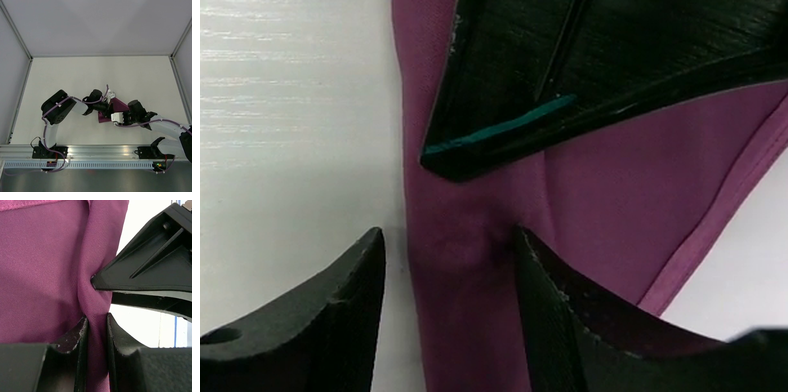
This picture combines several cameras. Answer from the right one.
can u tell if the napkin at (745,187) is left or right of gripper right
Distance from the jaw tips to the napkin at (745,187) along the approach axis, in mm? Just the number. 44
